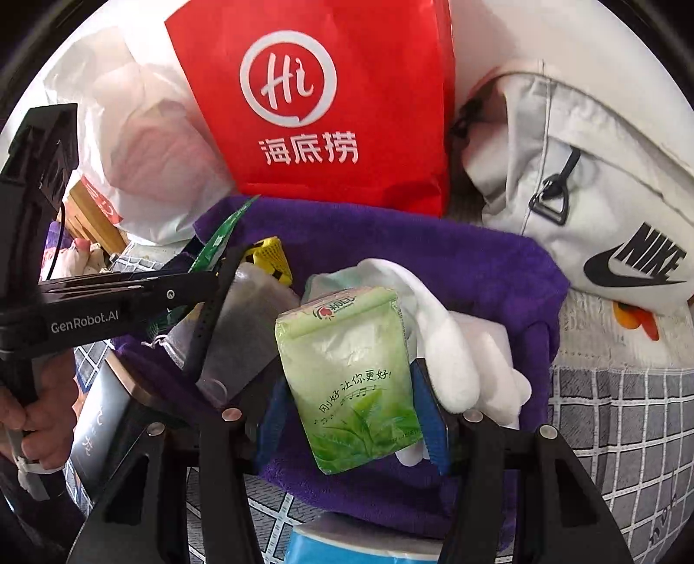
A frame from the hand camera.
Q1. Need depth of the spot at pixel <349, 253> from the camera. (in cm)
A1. 23.5

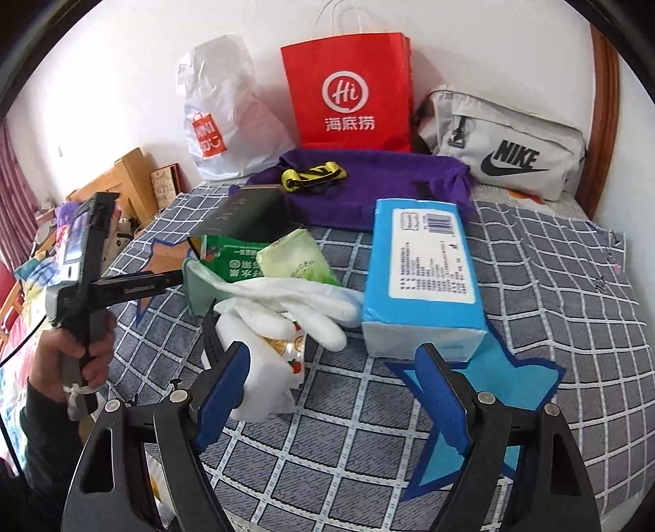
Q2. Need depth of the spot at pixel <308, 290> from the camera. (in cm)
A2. 19.9

